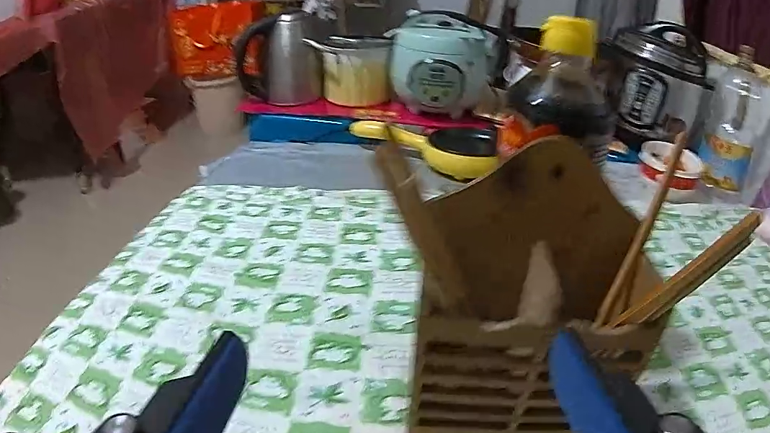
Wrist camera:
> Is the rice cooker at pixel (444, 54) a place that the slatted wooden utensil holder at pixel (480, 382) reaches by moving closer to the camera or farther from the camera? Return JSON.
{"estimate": "farther"}
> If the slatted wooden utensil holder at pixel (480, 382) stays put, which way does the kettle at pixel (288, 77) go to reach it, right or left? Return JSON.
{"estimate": "right"}
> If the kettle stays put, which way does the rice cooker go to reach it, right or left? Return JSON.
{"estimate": "left"}
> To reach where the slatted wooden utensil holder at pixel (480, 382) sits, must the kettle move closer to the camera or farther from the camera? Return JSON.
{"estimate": "closer"}
